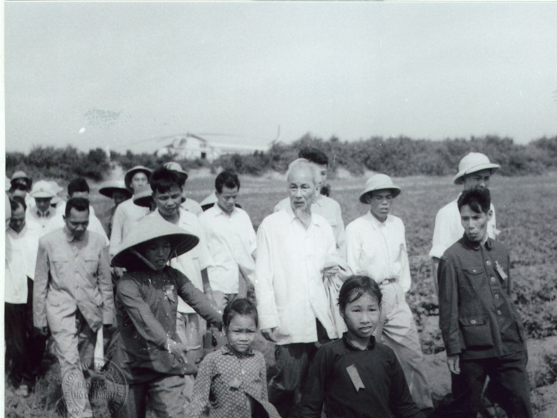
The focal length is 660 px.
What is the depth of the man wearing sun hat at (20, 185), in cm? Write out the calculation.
Edge pixels: (20, 170), (20, 196)
Actual span ≈ 22.4 cm
Apparent span = 196 - 170 = 26 px
Depth = focal length · actual span / apparent span = 660 · 22.4 / 26 = 568.6 cm
